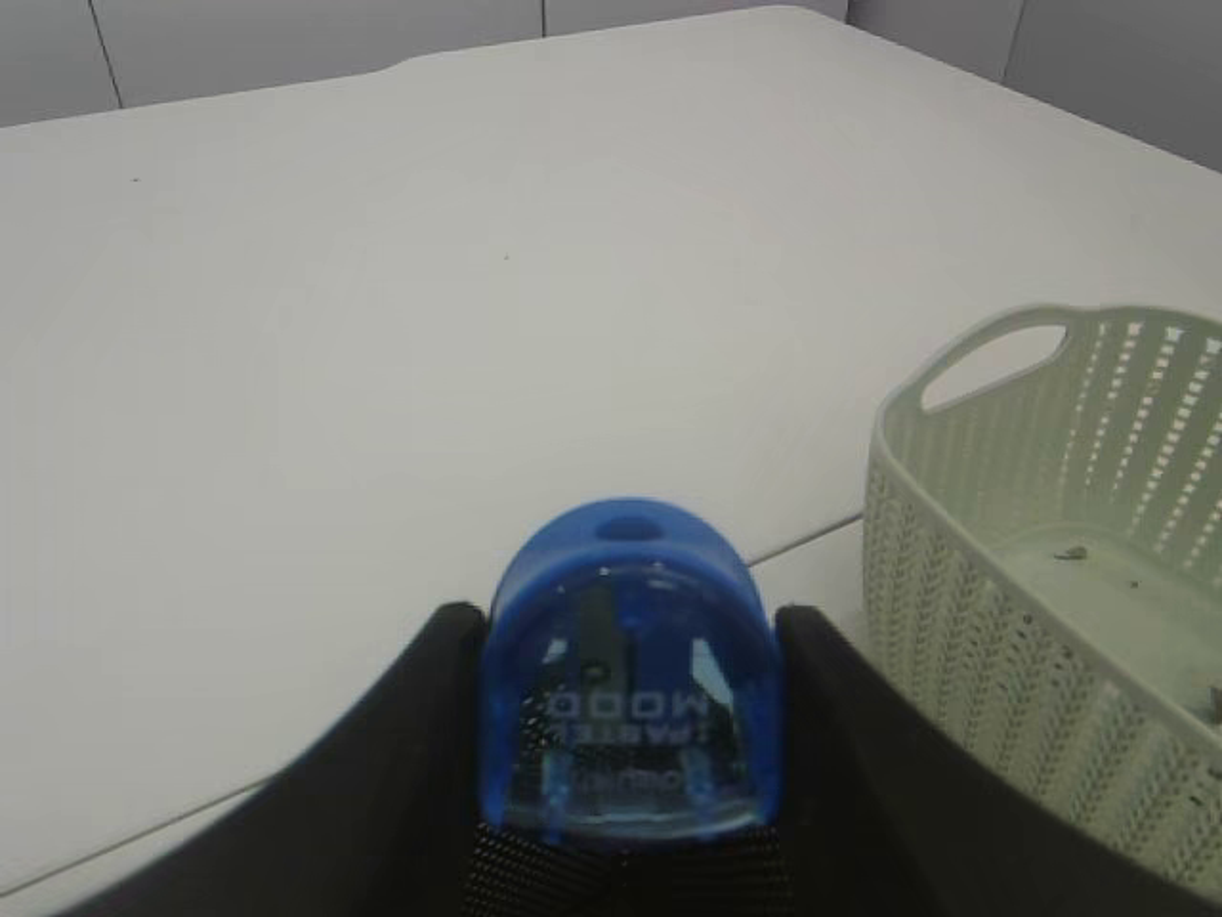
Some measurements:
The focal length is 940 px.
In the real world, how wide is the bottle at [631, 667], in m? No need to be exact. roughly 0.03m
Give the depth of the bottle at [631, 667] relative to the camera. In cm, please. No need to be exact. roughly 11cm
